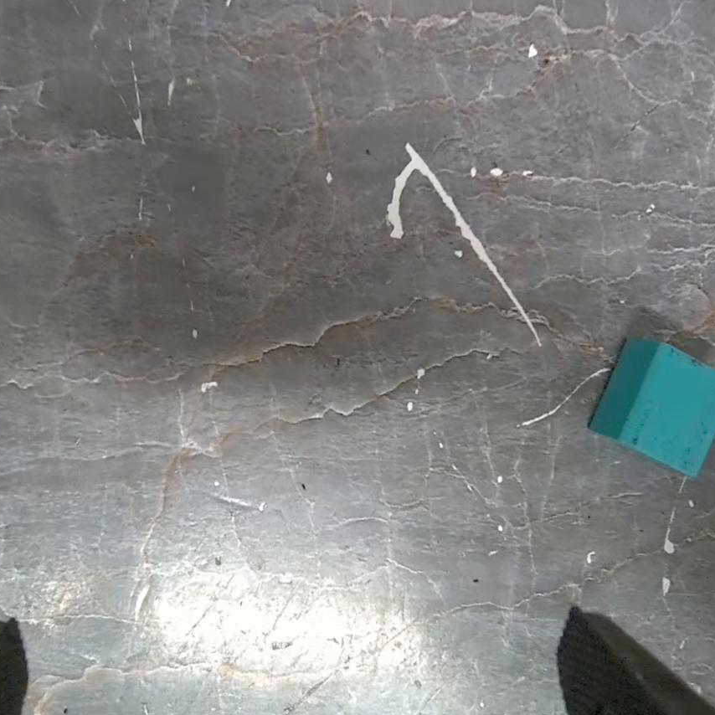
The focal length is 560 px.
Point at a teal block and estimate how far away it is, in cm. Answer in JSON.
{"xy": [662, 408], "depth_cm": 16.5}
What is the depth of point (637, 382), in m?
0.166
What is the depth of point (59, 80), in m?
0.149
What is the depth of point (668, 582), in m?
0.187
